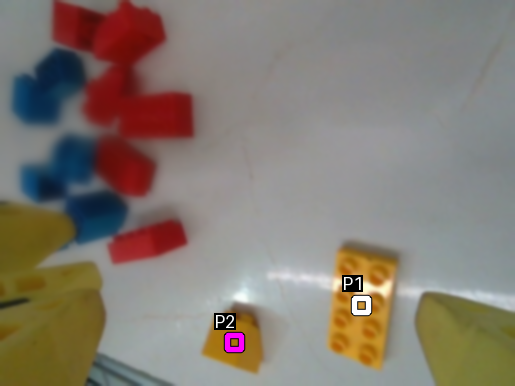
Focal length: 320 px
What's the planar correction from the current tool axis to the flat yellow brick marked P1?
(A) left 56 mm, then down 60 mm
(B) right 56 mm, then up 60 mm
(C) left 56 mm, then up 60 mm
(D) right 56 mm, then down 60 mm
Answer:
(D) right 56 mm, then down 60 mm
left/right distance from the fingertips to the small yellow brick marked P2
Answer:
left 17 mm
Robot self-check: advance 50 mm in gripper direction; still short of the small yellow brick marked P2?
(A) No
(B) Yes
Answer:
(B) Yes
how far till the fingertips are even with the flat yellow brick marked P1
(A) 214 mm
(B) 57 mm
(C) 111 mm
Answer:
(B) 57 mm
